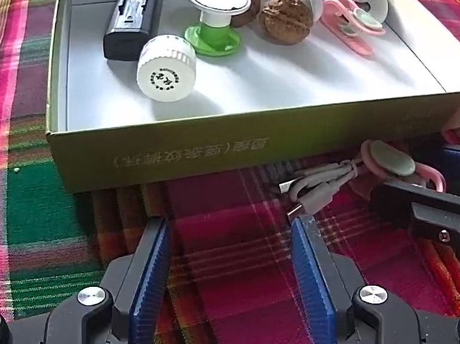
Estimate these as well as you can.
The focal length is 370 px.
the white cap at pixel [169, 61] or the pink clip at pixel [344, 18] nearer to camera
the white cap
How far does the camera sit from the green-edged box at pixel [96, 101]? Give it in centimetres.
16.6 cm
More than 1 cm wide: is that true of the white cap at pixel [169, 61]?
yes
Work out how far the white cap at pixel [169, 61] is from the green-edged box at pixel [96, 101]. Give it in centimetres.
4.2 cm
